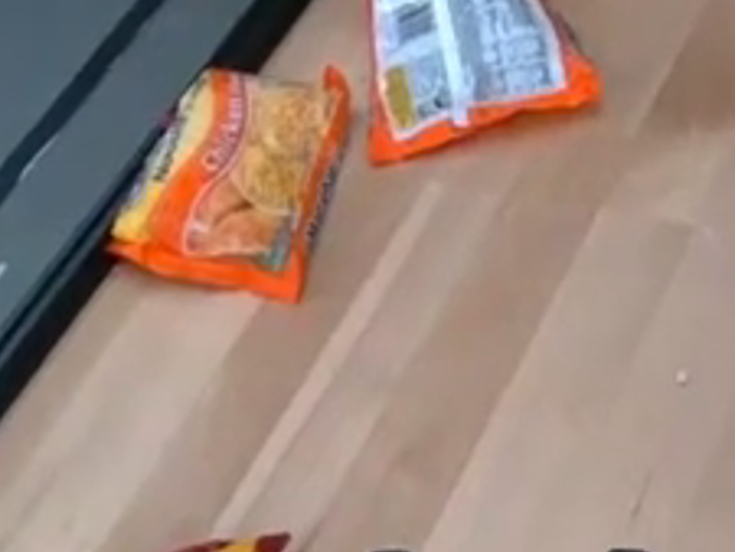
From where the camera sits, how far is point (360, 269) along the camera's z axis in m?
0.54

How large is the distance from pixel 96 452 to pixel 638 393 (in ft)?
0.84

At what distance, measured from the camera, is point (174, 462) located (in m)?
0.49

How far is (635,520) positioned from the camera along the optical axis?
40.7cm

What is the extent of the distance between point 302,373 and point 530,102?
18.6 cm

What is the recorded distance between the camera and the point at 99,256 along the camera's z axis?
57.7cm

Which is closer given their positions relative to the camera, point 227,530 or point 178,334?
point 227,530

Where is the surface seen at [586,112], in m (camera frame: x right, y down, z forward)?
(0.115, -0.084, 0.564)

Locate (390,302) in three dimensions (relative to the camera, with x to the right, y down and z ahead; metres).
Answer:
(0.012, 0.014, 0.517)

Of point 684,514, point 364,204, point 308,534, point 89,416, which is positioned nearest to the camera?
point 684,514

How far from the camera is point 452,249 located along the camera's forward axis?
527 mm

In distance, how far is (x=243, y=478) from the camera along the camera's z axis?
47.3 cm

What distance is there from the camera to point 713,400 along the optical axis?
1.420 feet

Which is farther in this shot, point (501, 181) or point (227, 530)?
point (501, 181)

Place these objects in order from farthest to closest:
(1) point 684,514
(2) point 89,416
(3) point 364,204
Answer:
(3) point 364,204, (2) point 89,416, (1) point 684,514

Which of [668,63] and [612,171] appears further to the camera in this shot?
[668,63]

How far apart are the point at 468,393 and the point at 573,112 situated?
0.18 meters

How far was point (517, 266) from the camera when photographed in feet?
1.67

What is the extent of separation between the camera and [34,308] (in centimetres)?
55.8

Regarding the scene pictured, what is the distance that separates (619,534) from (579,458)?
0.125 feet

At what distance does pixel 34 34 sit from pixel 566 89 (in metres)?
2.06

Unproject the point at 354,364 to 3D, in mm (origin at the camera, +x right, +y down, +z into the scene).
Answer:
(-6, 42, 497)

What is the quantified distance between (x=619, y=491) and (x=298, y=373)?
0.16 m
